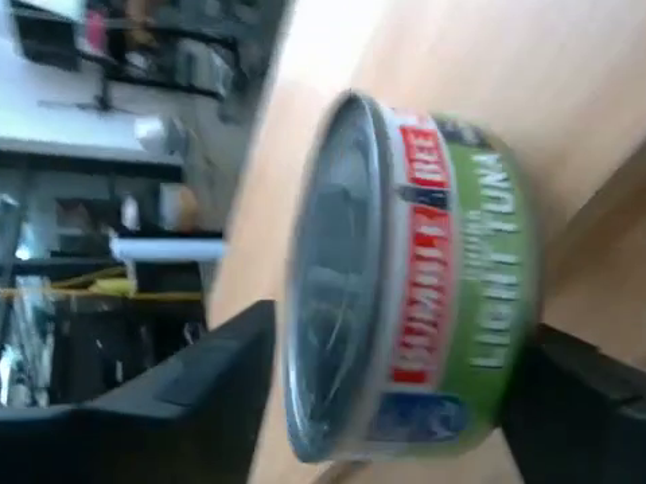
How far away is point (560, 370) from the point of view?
70mm

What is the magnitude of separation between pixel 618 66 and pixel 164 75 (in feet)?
12.019

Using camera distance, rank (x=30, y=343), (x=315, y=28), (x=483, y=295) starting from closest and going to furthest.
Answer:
1. (x=483, y=295)
2. (x=315, y=28)
3. (x=30, y=343)

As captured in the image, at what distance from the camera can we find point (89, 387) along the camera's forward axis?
5.230 ft

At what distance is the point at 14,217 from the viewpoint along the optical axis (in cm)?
318.3

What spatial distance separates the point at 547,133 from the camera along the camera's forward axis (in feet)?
0.336

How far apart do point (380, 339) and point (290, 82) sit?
0.209 metres

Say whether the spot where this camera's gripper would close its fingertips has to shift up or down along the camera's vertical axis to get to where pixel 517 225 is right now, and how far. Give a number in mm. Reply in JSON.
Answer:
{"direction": "up", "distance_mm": 22}

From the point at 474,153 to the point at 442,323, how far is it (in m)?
0.034

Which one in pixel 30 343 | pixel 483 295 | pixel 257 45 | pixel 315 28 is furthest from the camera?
pixel 257 45

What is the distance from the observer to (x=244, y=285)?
325mm

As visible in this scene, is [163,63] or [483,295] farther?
[163,63]

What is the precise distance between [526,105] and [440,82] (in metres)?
0.036

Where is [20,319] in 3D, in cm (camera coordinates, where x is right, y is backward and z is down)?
(-187.0, -274.4, 48.0)

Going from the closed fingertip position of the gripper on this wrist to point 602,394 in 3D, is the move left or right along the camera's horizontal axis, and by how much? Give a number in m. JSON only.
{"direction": "right", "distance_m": 0.026}

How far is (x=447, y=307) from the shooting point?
0.074 metres

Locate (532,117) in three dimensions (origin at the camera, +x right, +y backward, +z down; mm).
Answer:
(52, -106, -31)

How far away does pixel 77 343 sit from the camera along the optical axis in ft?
5.616

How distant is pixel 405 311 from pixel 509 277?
0.020 metres

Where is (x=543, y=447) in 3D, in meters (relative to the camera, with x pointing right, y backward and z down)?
(0.039, -0.075, 0.036)

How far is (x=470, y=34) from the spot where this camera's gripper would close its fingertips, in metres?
0.086

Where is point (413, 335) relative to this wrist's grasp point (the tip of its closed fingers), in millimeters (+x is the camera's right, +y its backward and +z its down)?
(2, 34, -3)

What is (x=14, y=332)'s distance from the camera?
8.839 ft

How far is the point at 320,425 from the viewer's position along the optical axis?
0.285 feet

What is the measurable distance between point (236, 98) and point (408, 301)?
11.252ft

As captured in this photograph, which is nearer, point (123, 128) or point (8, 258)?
point (8, 258)

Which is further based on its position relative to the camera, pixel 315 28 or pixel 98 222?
pixel 98 222
